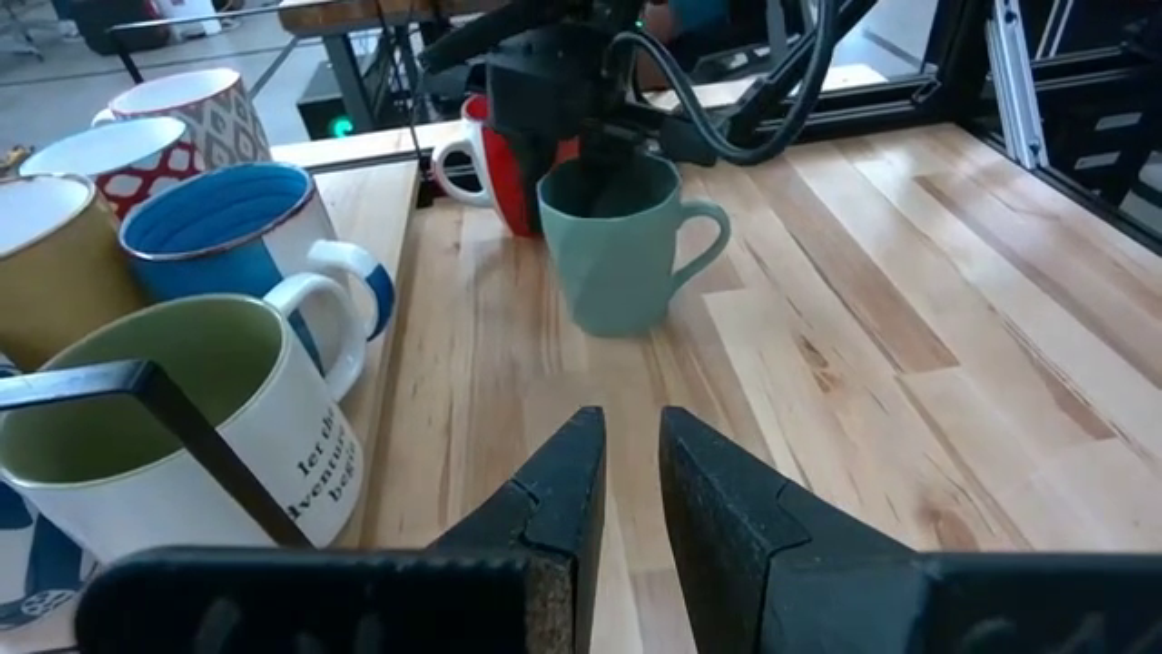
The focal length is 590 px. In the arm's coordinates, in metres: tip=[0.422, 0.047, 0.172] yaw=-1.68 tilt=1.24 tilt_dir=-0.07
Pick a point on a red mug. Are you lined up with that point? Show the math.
Red mug: pixel (505, 193)
Spot straight below the gripper: below the image
Error right in the image ~ -0.088 m
Error up in the image ~ 0.356 m
Image right, in the arm's axes = (cos(yaw), sin(yaw)) = (cos(-1.68), sin(-1.68)) = (-0.109, -0.994)
Image up, in the arm's axes = (-sin(yaw), cos(yaw)) = (0.994, -0.109)
Move = error right * image right + error up * image up = -0.088 * (-0.109, -0.994) + 0.356 * (0.994, -0.109) = (0.363, 0.049) m
Goal = tip + move = (0.422, 0.047) + (0.363, 0.049) = (0.785, 0.096) m
Distance to move = sqrt(0.363**2 + 0.049**2) = 0.366 m
Lined up (within 0.02 m)? 0.366 >= 0.02, so no
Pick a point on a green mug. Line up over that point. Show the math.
Green mug: pixel (623, 247)
Spot straight below the gripper: below the image
Error right in the image ~ 0.000 m
Error up in the image ~ 0.218 m
Image right, in the arm's axes = (cos(yaw), sin(yaw)) = (cos(-1.68), sin(-1.68)) = (-0.109, -0.994)
Image up, in the arm's axes = (-sin(yaw), cos(yaw)) = (0.994, -0.109)
Move = error right * image right + error up * image up = 0.000 * (-0.109, -0.994) + 0.218 * (0.994, -0.109) = (0.217, -0.024) m
Goal = tip + move = (0.422, 0.047) + (0.217, -0.024) = (0.639, 0.023) m
Distance to move = sqrt(0.217**2 + (-0.024)**2) = 0.218 m
Lined up to begin with (within 0.02 m)? 0.218 >= 0.02, so no
